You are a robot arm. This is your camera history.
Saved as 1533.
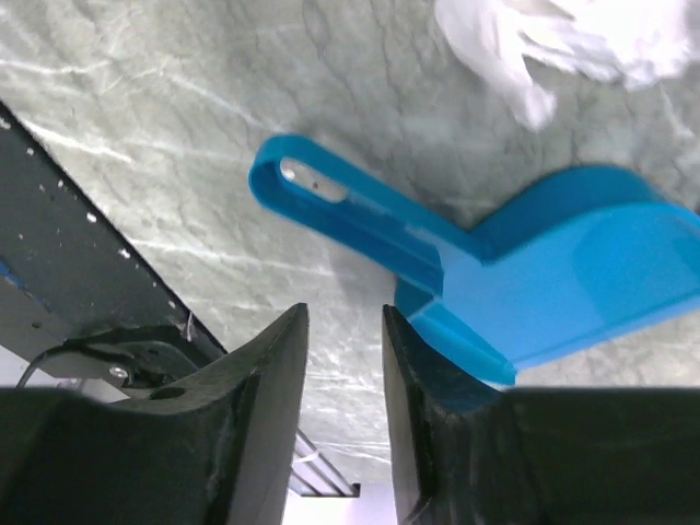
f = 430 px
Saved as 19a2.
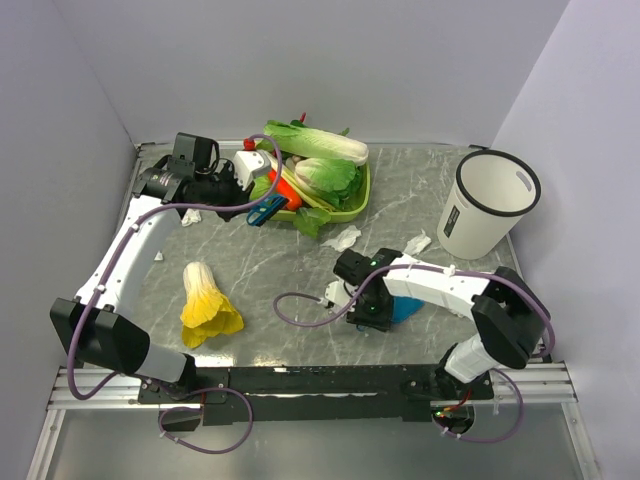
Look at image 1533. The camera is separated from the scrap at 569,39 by 9.3 cm.
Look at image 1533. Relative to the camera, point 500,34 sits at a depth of 9.0 cm.
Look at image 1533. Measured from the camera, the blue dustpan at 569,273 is 16.4 cm away.
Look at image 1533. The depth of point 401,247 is 14.1 cm.
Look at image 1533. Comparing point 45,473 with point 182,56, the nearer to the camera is point 45,473.
